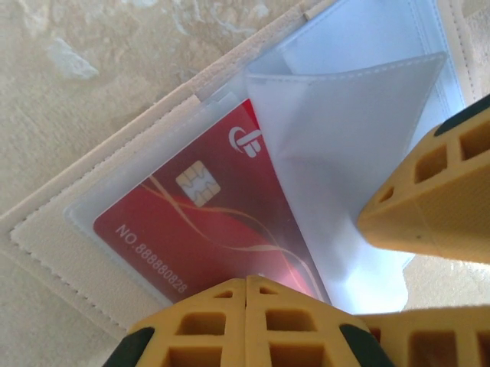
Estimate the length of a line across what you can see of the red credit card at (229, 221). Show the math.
Actual size ~ 5.1 cm
Opposite edges: (128, 262), (285, 200)
Size in pixels = sqrt((285 - 128)**2 + (262 - 200)**2) = 169 px
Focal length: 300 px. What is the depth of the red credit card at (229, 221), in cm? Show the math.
Distance from the camera = focal length * actual size / size in pixels = 300 * 5.1 / 169 = 9.1 cm
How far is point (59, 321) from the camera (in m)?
0.082
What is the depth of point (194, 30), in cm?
8.3
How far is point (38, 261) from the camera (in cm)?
7.8
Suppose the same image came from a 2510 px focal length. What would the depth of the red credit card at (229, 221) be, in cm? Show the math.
Distance from the camera = focal length * actual size / size in pixels = 2510 * 5.1 / 169 = 75.7 cm
